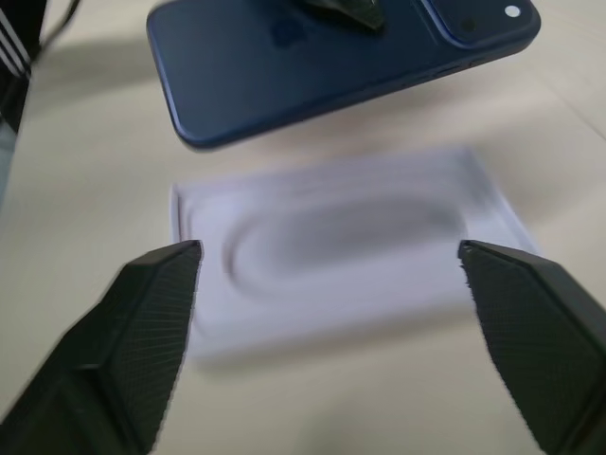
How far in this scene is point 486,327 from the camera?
0.286 feet

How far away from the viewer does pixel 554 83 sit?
297mm

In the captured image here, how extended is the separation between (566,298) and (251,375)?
0.131 metres

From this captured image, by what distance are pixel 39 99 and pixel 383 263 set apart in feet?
0.965

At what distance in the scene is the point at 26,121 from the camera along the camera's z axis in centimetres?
27.8

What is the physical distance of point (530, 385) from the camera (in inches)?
2.78

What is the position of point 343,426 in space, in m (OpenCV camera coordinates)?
(0.018, 0.079, 0.147)

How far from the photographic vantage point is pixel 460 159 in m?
0.245

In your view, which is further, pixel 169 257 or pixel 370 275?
pixel 370 275

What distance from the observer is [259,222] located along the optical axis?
217 millimetres

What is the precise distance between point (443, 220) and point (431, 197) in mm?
18

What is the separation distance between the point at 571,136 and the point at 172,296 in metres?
0.293

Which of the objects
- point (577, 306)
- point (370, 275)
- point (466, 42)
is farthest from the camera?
point (370, 275)

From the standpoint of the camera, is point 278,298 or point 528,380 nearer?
point 528,380

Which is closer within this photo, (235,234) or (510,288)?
(510,288)

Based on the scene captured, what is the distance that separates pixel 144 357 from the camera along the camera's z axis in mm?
64

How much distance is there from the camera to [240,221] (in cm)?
21.7

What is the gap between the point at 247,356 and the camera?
170 millimetres

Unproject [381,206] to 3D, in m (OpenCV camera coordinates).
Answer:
(0.049, -0.012, 0.222)

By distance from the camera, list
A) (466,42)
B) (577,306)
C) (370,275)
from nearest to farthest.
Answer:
(577,306)
(466,42)
(370,275)

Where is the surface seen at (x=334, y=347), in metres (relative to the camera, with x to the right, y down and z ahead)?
(0.017, 0.055, 0.172)
